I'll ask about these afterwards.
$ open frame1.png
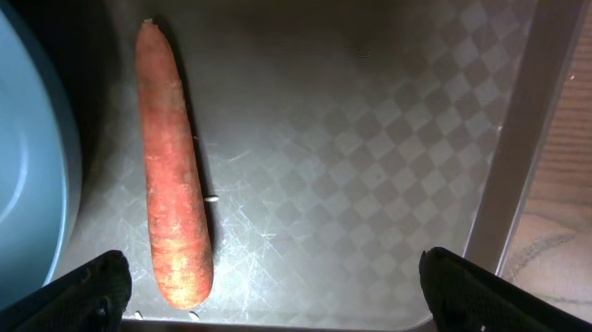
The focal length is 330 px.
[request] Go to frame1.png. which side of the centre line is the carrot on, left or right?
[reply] Left.
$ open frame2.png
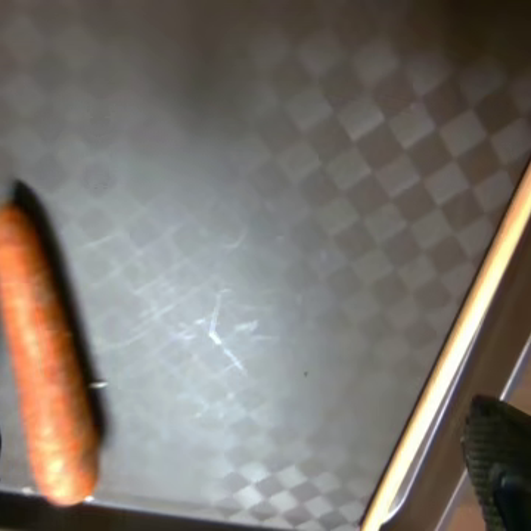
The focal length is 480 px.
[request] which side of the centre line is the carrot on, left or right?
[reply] Left.
